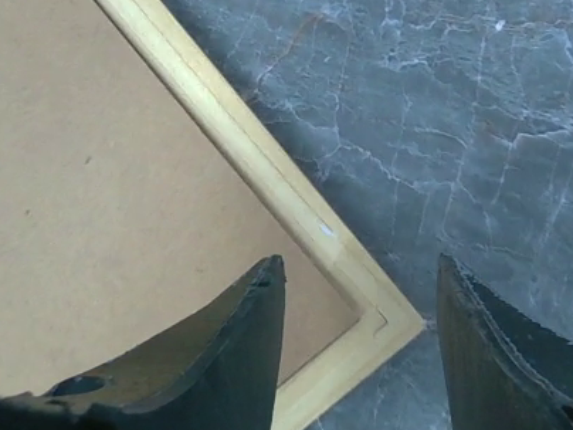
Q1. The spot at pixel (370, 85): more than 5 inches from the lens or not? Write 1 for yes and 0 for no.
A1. 1

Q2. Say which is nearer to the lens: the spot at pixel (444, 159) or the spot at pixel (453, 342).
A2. spot at pixel (453, 342)

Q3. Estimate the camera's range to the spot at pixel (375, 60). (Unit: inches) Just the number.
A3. 7.8

